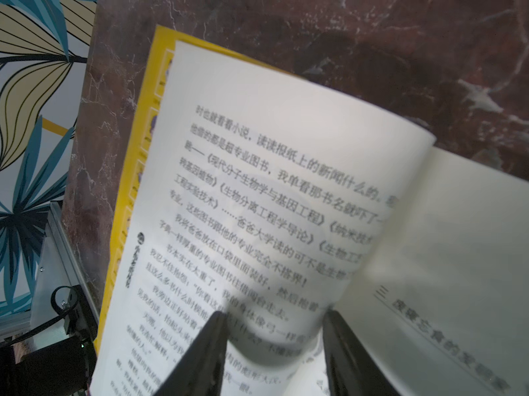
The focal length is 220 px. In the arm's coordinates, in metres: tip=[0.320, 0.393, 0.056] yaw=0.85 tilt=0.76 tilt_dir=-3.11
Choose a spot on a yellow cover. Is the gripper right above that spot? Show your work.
Yellow cover: pixel (163, 46)
Going straight down, the gripper lands at: (275, 321)
Offset right in the image: about -0.050 m
Offset up in the image: about 0.119 m
Image right, in the arm's axes = (cos(yaw), sin(yaw)) = (cos(0.85), sin(0.85)) = (0.660, 0.751)
Image up, in the arm's axes = (-sin(yaw), cos(yaw)) = (-0.751, 0.660)
Move = offset right * image right + offset up * image up = -0.050 * (0.660, 0.751) + 0.119 * (-0.751, 0.660) = (-0.122, 0.041) m
Goal = tip + move = (0.320, 0.393) + (-0.122, 0.041) = (0.198, 0.434) m
Length of the move = sqrt((-0.122)^2 + 0.041^2) = 0.129 m
Lined up (within 0.02 m)? 0.129 >= 0.02, so no
